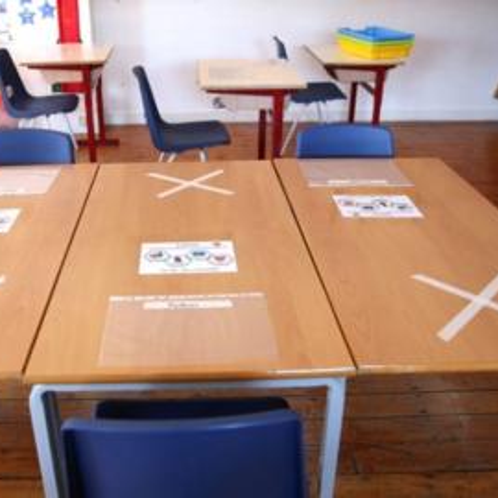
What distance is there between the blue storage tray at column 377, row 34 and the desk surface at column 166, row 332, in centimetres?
297.6 cm
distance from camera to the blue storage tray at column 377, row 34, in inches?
159.5 in
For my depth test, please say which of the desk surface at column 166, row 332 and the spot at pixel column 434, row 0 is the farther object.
the spot at pixel column 434, row 0
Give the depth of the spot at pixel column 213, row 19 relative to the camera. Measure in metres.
4.931 m
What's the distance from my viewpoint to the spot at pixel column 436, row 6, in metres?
4.868 m
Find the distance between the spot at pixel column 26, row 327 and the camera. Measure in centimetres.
162.1 cm
